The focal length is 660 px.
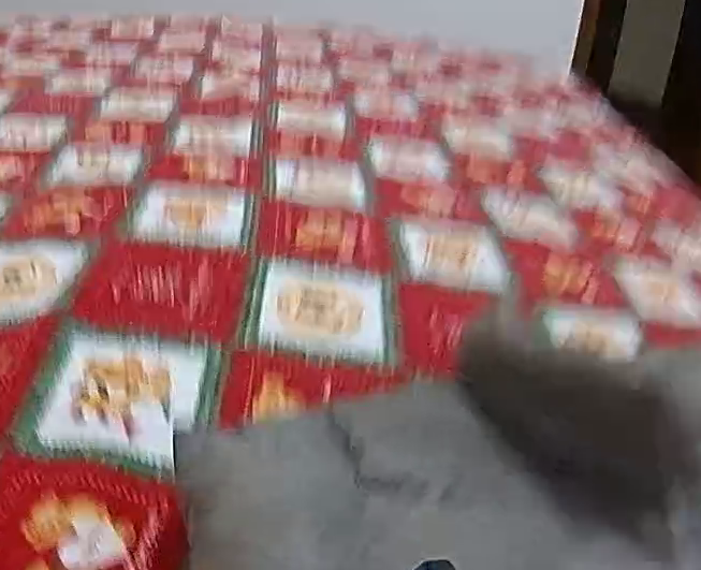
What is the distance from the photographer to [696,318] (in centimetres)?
47.6

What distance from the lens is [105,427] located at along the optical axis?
277mm

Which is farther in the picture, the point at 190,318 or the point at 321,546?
the point at 190,318

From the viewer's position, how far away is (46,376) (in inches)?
11.78

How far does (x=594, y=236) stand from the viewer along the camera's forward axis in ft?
1.831

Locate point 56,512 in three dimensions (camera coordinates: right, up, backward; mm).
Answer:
(-116, -90, -233)

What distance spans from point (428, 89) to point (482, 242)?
1.446 ft

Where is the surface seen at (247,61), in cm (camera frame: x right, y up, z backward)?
(-12.8, 31.0, -87.1)

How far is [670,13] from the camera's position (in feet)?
11.082

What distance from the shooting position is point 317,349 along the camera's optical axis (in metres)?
0.352

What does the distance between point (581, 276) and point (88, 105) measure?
0.508 m

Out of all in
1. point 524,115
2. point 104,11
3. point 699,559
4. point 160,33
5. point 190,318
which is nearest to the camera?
point 699,559

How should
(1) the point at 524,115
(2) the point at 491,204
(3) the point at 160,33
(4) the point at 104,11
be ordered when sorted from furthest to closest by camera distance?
(4) the point at 104,11
(3) the point at 160,33
(1) the point at 524,115
(2) the point at 491,204

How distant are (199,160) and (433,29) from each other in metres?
1.660

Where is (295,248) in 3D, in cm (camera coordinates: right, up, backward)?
(-3.6, 2.4, -43.8)

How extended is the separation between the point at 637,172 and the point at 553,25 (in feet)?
4.900

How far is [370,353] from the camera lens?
35.9 cm

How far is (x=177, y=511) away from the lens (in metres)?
0.248

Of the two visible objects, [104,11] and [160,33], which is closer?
[160,33]

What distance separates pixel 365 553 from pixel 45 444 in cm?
14.8

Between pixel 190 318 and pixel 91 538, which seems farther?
pixel 190 318

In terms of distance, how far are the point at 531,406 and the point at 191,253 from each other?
23.3 cm

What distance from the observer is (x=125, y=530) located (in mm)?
234
